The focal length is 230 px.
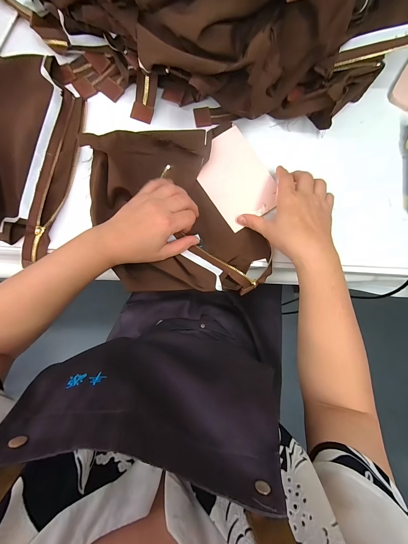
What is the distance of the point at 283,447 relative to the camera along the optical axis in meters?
0.227

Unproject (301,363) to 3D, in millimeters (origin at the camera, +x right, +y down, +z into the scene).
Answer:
(137, 130, 331)

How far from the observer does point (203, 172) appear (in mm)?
376

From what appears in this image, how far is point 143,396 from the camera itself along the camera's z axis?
0.229 m

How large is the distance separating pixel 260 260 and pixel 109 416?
0.282 metres

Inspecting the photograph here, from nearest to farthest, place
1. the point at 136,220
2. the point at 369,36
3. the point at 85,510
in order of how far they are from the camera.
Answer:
1. the point at 85,510
2. the point at 136,220
3. the point at 369,36

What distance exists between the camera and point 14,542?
0.136 m

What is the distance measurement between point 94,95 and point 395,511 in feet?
2.066

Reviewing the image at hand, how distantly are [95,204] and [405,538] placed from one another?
45.7 cm

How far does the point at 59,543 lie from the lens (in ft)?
0.454

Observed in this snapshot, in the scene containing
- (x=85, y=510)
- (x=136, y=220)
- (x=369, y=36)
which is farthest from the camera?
(x=369, y=36)

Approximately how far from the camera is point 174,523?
0.515 ft

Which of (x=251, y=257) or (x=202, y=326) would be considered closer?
(x=251, y=257)

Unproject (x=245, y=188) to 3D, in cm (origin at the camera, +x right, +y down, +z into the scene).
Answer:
(6.7, -13.5, 37.7)

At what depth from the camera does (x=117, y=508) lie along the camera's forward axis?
0.160 m

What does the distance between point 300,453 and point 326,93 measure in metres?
0.447

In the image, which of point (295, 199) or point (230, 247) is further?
point (230, 247)

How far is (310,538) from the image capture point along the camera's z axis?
6.75 inches

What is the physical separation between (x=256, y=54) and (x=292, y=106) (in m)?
0.113

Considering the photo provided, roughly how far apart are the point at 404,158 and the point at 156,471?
554 mm

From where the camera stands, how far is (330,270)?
284 millimetres

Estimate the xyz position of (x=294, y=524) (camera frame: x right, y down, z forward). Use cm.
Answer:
(6.9, 19.3, 17.9)

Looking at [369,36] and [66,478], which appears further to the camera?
[369,36]
